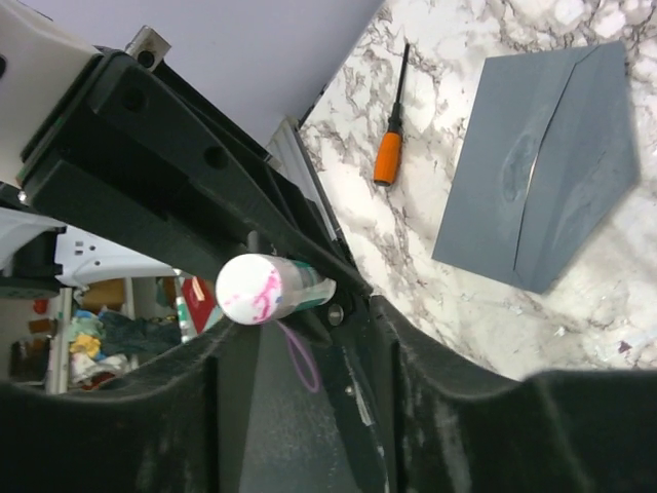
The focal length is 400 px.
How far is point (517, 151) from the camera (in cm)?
38.6
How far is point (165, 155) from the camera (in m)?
0.145
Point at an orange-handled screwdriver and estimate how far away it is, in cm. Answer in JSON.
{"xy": [388, 156], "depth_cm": 49.4}
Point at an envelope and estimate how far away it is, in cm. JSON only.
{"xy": [548, 159], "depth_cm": 36.3}
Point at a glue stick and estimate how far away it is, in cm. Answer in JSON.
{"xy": [261, 288], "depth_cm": 11.0}
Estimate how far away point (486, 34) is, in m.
0.428
